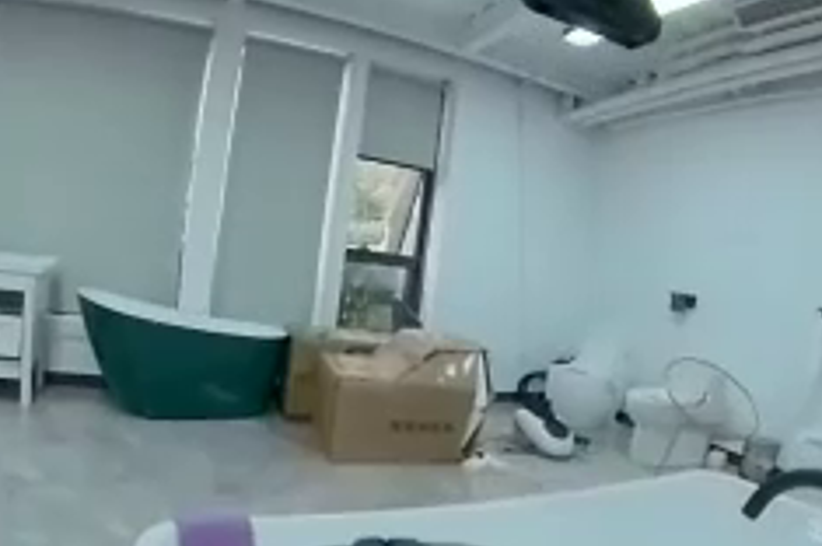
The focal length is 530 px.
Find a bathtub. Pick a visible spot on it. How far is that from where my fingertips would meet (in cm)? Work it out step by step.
Where the fingertips would meet: pixel (414, 524), depth ≈ 11.0 cm
Bathtub: pixel (169, 365), depth ≈ 277.7 cm
Forward = object depth − fingertip depth = 277.7 − 11.0 = 266.7 cm
Right of the fingertips ≈ -115.4 cm
Down from the fingertips ≈ 41.2 cm
Straight-line distance = √(forward² + right² + down²) = √(266.7² + (-115.4)² + 41.2²) = 293.5 cm
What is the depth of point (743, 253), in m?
3.222
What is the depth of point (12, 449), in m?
2.081
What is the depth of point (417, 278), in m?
4.284
